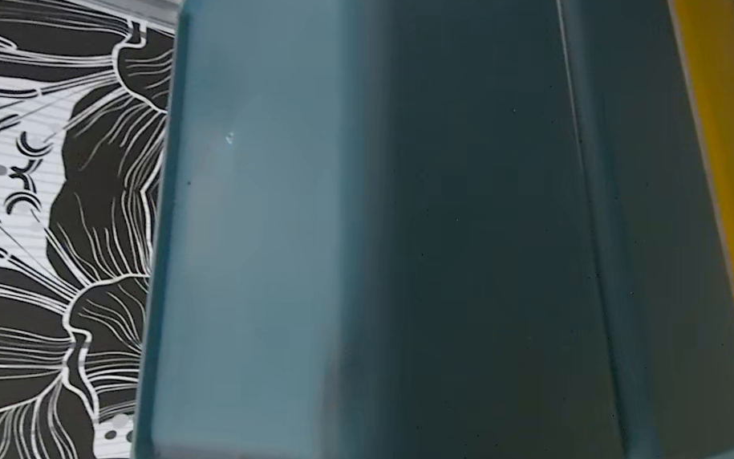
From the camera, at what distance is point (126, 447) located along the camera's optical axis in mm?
645

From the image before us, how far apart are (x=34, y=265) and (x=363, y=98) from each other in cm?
57.3

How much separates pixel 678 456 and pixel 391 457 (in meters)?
0.085

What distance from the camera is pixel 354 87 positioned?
4.31 inches

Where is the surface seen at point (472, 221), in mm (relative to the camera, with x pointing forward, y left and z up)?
(112, -23, 2)

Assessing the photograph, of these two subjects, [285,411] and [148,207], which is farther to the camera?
[148,207]

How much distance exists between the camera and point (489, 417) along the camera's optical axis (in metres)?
0.103

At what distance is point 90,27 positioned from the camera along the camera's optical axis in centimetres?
57.9

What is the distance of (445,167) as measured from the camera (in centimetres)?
11.1

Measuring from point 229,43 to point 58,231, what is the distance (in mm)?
462

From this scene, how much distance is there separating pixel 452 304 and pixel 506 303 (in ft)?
0.048

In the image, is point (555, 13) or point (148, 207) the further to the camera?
point (148, 207)

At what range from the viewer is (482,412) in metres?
0.102

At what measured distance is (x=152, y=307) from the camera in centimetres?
24.8

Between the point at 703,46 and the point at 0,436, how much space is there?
66.9 cm

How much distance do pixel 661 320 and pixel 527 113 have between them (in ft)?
0.217

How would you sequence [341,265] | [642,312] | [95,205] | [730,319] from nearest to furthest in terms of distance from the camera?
[341,265]
[642,312]
[730,319]
[95,205]

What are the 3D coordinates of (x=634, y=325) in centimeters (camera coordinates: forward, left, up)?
(13.2, -7.0, -2.3)

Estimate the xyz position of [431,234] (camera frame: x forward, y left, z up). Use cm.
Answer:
(10.5, -1.3, -0.1)

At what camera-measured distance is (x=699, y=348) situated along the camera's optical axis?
14.6cm

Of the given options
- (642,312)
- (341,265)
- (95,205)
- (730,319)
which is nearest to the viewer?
(341,265)

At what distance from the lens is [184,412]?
200 millimetres

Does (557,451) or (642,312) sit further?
(642,312)
